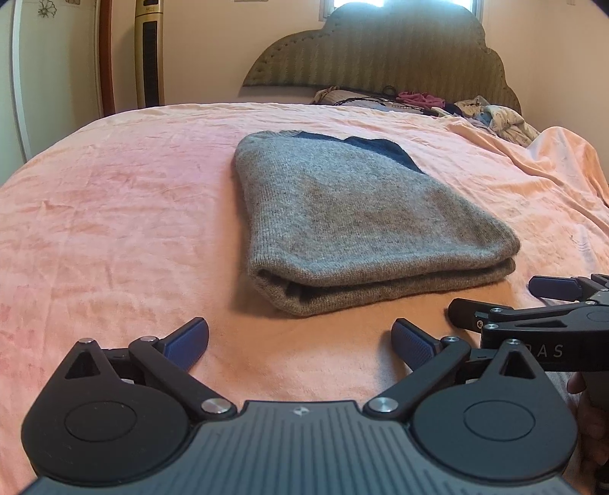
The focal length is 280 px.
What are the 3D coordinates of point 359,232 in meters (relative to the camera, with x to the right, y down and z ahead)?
(0.040, -0.014, 0.191)

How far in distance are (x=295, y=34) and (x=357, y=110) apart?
853 mm

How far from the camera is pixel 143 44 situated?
2.755 feet

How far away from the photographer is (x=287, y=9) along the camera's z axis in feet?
3.40

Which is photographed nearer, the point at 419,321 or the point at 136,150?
the point at 419,321

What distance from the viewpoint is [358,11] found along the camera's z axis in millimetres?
1072

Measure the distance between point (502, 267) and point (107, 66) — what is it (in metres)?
1.70

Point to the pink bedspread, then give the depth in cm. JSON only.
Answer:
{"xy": [114, 229], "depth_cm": 20.5}

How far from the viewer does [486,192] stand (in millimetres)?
328

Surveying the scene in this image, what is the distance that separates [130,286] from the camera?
160mm

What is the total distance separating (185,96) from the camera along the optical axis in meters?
1.22

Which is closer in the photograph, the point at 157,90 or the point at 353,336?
the point at 353,336

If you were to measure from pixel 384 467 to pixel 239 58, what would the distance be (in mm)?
1546

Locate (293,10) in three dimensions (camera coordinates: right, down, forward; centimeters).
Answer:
(-3.4, -122.2, 104.6)

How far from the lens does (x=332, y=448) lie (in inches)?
1.86

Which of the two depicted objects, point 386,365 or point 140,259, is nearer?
point 386,365

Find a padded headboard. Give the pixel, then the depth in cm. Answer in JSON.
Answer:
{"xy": [381, 50], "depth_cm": 122.5}

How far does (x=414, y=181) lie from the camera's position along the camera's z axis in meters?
0.25

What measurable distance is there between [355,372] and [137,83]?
4.543ft

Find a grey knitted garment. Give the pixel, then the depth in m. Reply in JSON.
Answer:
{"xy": [354, 225], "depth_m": 0.194}
